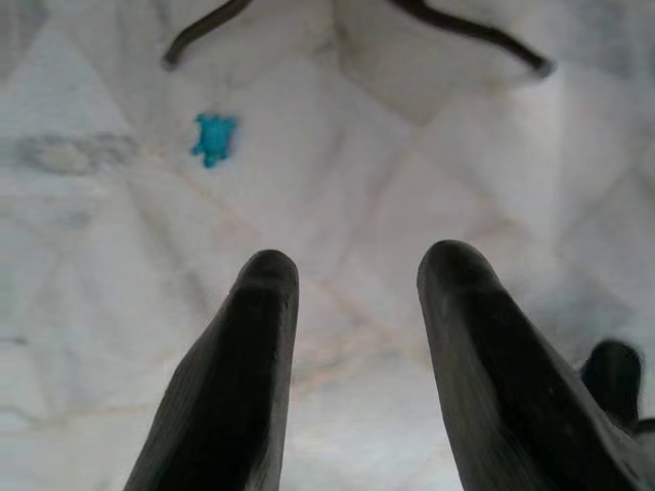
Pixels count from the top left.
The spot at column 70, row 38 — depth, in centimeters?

~81.2 centimeters.

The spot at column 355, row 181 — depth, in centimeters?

~67.8 centimeters.

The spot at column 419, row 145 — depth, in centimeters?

~66.7 centimeters.

